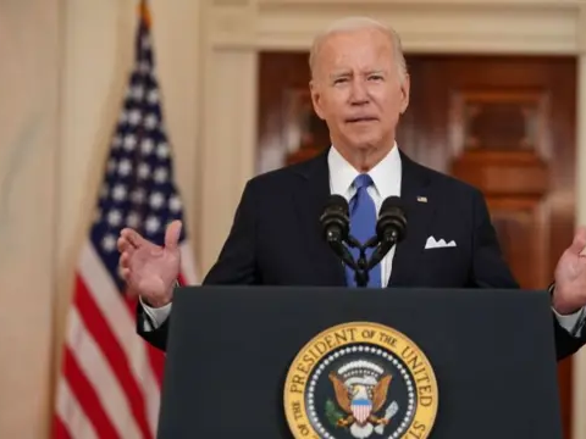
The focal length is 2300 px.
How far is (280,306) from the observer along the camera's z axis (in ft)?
11.9

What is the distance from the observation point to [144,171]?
32.3ft

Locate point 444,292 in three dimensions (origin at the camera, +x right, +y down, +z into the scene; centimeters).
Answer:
(24, 11, 363)

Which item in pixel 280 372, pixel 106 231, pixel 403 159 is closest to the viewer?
pixel 280 372

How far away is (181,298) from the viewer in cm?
369

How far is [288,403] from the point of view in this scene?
352 cm

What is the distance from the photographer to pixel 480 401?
3561 millimetres

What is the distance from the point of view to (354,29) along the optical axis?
4772 mm

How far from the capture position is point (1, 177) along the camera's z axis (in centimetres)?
1012

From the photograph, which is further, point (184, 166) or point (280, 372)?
point (184, 166)

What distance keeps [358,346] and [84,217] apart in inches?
270

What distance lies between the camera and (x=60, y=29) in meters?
10.3

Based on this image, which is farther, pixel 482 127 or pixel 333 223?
pixel 482 127

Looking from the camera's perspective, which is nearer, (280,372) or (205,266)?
(280,372)

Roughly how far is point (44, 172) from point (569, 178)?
244cm

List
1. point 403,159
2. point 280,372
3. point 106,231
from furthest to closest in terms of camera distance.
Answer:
point 106,231 > point 403,159 > point 280,372

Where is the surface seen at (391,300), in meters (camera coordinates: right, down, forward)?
(0.15, 0.13, 3.58)

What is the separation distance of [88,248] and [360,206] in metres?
5.25

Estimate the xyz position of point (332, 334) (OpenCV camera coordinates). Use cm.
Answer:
(6, 18, 353)

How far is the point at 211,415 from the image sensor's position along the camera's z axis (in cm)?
357

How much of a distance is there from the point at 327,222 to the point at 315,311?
1.38 feet

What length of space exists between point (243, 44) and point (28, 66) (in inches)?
40.7

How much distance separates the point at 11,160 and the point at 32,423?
116cm
